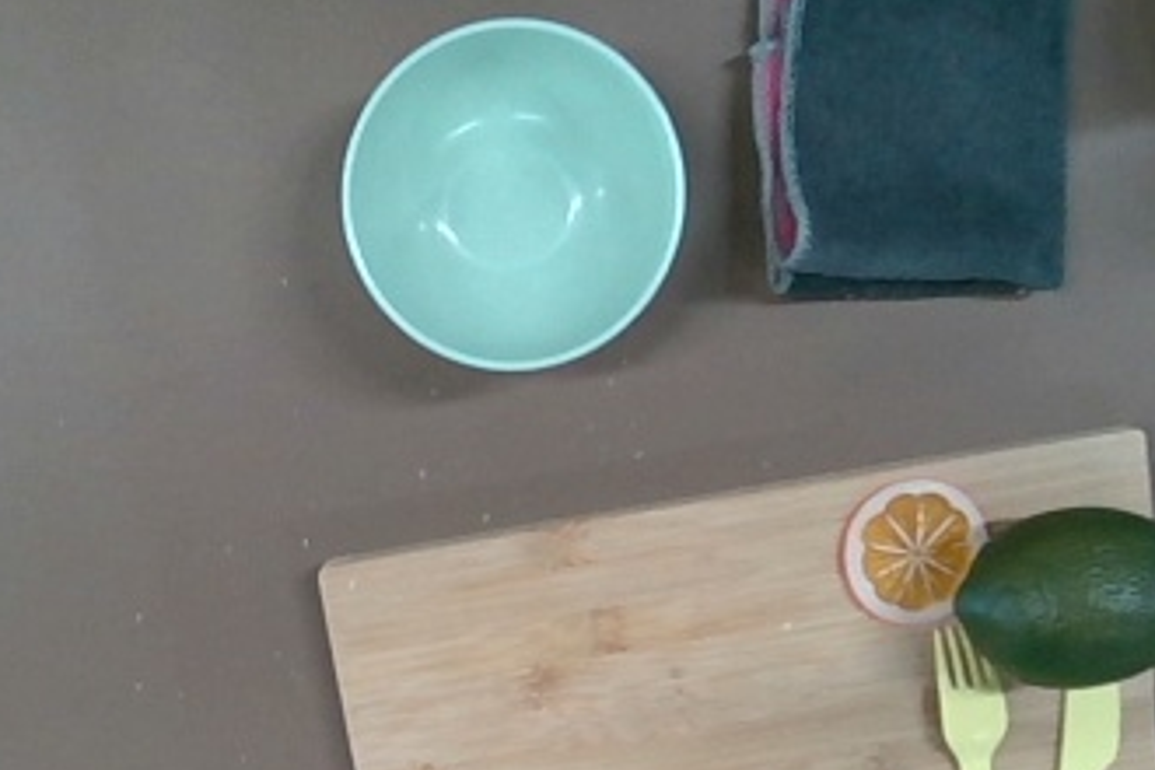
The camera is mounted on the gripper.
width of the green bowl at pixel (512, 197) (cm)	12.0
